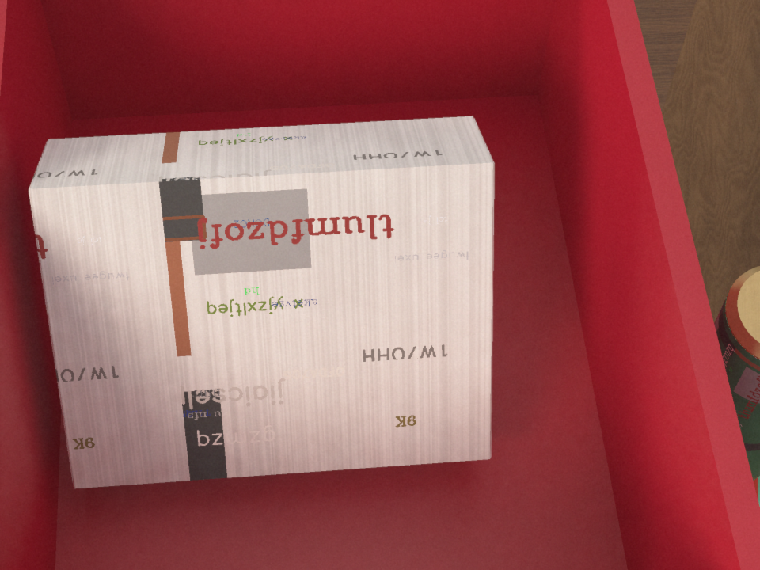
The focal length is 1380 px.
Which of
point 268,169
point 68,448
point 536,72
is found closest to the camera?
point 268,169

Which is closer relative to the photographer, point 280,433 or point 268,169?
point 268,169

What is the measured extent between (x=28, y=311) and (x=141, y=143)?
0.09 meters

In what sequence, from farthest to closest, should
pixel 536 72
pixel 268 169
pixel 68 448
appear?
pixel 536 72 → pixel 68 448 → pixel 268 169

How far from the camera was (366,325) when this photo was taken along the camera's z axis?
2.046ft

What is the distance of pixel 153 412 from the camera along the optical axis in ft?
2.08

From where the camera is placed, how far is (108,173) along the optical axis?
59.4 centimetres

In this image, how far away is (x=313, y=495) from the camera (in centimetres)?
68.4

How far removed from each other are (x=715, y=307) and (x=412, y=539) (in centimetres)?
85.8

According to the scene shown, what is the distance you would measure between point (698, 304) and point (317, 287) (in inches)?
6.58

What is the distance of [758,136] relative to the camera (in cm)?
129.2

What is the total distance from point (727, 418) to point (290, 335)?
201mm

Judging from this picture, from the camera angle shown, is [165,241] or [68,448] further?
[68,448]

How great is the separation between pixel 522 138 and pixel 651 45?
129.7cm

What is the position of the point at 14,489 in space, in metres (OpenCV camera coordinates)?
(-0.154, 0.086, 0.579)

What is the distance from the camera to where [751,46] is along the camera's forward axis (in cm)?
129.8

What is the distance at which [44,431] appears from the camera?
0.66 m

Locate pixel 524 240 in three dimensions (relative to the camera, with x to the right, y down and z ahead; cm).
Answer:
(8.1, -2.5, 76.7)

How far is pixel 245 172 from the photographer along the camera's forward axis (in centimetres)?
59.1

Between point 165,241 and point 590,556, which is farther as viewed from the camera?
point 590,556

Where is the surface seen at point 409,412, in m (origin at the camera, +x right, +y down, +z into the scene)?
(0.014, 0.060, 0.646)

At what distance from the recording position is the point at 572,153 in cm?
73.4

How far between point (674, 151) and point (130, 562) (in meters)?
1.06
